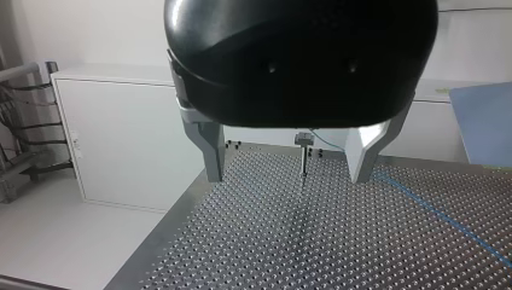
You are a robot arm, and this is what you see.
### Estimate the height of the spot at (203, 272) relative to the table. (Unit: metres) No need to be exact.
0.00

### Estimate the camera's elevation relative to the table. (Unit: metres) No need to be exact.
0.45

